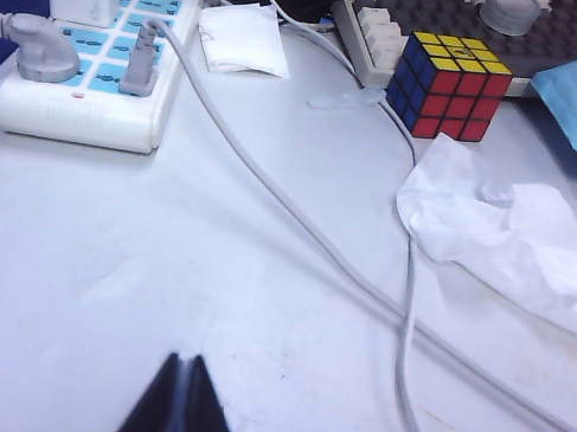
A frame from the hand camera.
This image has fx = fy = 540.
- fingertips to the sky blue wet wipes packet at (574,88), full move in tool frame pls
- 26.4 cm right, then 8.1 cm down, then 32.4 cm forward.
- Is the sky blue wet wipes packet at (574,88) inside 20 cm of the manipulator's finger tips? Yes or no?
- No.
